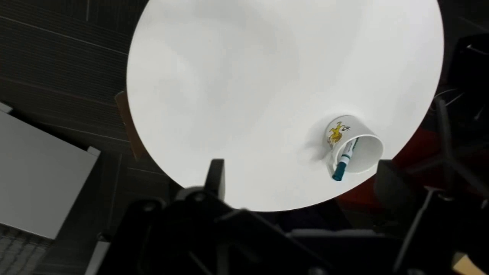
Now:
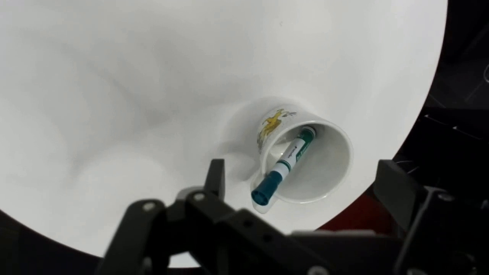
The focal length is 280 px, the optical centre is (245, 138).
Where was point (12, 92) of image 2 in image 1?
[197, 139]
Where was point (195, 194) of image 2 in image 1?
on the gripper
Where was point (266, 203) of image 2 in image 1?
[340, 180]
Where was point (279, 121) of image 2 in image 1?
[340, 134]
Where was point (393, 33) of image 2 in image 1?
[408, 61]
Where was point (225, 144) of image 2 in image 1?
[308, 143]
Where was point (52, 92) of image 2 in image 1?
[216, 135]
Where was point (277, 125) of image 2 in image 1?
[340, 137]
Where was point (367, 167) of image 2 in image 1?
[399, 139]
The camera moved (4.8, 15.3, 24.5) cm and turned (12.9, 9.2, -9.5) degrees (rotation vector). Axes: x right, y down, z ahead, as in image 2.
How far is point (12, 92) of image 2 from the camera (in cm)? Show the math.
In image 1: (197, 139)
Lens distortion: small
With the camera's turn undone = (197, 139) rotated by (-12.9, -9.2, 9.5) degrees = (142, 192)
Shift in x = 142 - 12 = 130 px
Pixels from centre = 142 - 245 = -103 px
Depth = (focal length · move right - pixels from centre · move ahead) / shift = (280 · 4.8 - (-103) · 24.5) / 130 = (1344 - (-2523.5)) / 130 = 3867.5 / 130 = 29.8 cm
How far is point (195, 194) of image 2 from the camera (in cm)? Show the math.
In image 1: it moves with the camera, so can't triangulate
Depth ≈ 11.6 cm
